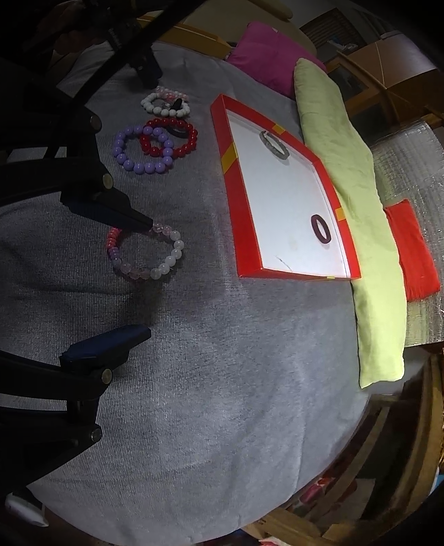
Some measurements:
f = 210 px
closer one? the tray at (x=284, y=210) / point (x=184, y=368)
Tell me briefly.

Point (x=184, y=368) is closer.

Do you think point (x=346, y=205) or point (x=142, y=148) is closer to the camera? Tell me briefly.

Point (x=142, y=148) is closer.

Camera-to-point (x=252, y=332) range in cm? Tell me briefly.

I'd say 18.4 cm.

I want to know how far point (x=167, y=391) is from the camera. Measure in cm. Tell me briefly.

13.3 cm or so.

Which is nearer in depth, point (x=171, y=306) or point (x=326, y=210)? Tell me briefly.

Point (x=171, y=306).

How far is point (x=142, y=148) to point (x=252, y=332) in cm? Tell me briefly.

20.0 cm

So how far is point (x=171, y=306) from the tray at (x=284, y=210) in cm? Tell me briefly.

That's roughly 19.3 cm.

